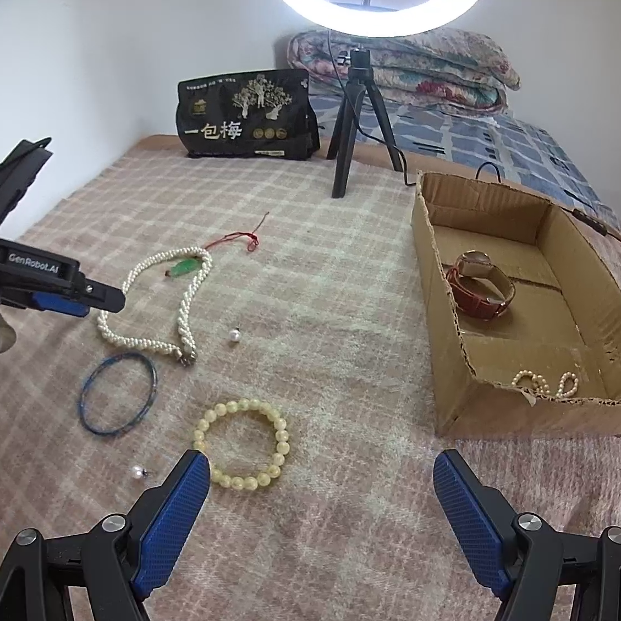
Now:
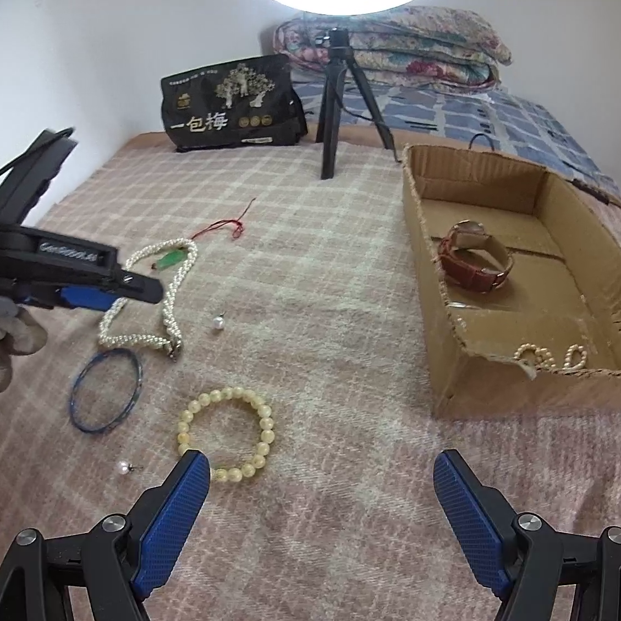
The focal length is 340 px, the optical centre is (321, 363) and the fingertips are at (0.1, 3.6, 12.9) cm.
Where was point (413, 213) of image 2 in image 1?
[427, 241]
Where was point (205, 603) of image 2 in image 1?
[219, 606]
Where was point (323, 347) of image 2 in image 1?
[336, 365]
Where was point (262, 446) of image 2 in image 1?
[277, 457]
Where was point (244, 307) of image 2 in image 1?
[259, 322]
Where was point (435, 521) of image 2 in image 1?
[437, 531]
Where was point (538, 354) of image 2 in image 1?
[535, 380]
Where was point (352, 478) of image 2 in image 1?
[362, 489]
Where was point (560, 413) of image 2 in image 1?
[552, 436]
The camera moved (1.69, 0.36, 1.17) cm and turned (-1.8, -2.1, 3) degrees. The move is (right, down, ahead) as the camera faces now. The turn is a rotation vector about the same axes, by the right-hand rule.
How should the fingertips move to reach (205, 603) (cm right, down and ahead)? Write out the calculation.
Match in image 1: (219, 606)
Lens distortion: too large to triangulate
Estimated depth ~ 13.5 cm
Right of the camera ~ -5.9 cm
Down from the camera ~ 12.4 cm
From the fingertips = (right, down, depth) - fingertips = (-5.9, 12.4, 13.5) - (0.1, 3.6, 12.9) = (-6.0, 8.8, 0.6) cm
Would closing now pinch that exact spot? no
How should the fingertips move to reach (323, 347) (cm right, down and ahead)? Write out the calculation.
Match in image 1: (336, 365)
Lens distortion: small
With the camera's turn undone = (336, 365) rotated by (1.8, 2.1, -3) degrees = (348, 353)
Shift in x = 348 - 323 = 25 px
Pixels from centre = 348 - 321 = 27 px
Depth = (focal length * move right - pixels from centre * move ahead) / shift = (340 * 1.69 - 27 * 1.17) / 25 = (574.6 - 31.59) / 25 = 543.01 / 25 = 21.7 cm
Right of the camera = (x - centre x) * depth / focal length = (323 - 321) * 21.7 / 340 = 0.1 cm
Down from the camera = (y - centre y) * depth / focal length = (347 - 363) * 21.7 / 340 = -1.0 cm
From the fingertips = (right, down, depth) - fingertips = (0.1, -1.0, 21.7) - (0.1, 3.6, 12.9) = (0.0, -4.6, 8.8) cm
Would closing now pinch that exact spot? no
